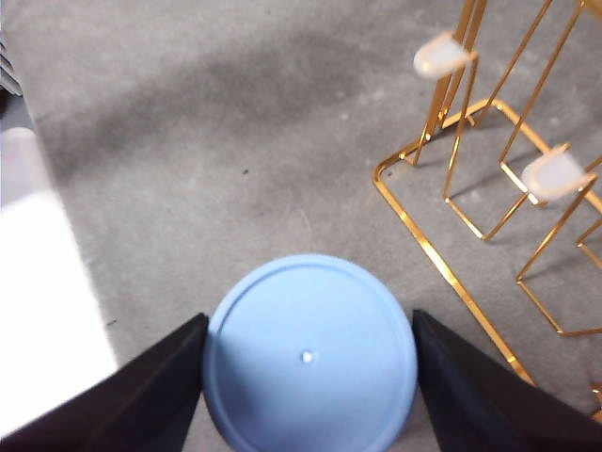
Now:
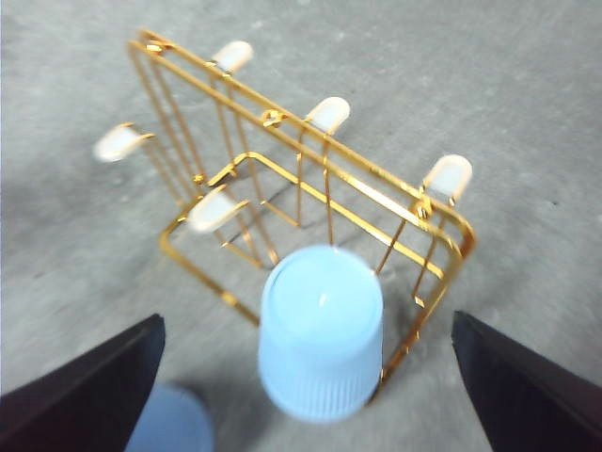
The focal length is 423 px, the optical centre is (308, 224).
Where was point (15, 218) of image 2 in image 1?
[231, 105]
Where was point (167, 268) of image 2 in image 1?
[376, 206]
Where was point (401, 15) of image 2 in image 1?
out of view
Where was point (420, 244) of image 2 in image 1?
out of view
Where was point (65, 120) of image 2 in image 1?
[295, 11]
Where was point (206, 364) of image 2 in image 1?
hidden
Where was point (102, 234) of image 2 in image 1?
[314, 147]
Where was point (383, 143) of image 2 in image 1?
out of view
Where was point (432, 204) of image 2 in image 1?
out of view
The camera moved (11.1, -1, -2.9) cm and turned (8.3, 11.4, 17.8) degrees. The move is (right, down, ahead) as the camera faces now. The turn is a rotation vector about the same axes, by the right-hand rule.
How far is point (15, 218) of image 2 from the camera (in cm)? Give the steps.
In image 1: (231, 105)
Lens distortion: small
Without the rotation = (231, 105) rotated by (-8.3, -11.4, -17.8) degrees = (119, 206)
Disparity in x = 119 - 15 = 104 px
Pixels from centre = 119 - 308 = -189 px
Depth = (focal length × move right - pixels from centre × move ahead) / disparity = (423 × 11.1 - (-189) × (-2.9)) / 104 = (4695.3 - 548.1) / 104 = 4147.2 / 104 = 39.9 cm
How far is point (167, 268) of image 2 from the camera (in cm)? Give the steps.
In image 1: (376, 206)
Lens distortion: small
Without the rotation = (376, 206) rotated by (-8.3, -11.4, -17.8) degrees = (293, 260)
Disparity in x = 293 - 167 = 126 px
Pixels from centre = 293 - 308 = -15 px
Depth = (focal length × move right - pixels from centre × move ahead) / disparity = (423 × 11.1 - (-15) × (-2.9)) / 126 = (4695.3 - 43.5) / 126 = 4651.8 / 126 = 36.9 cm
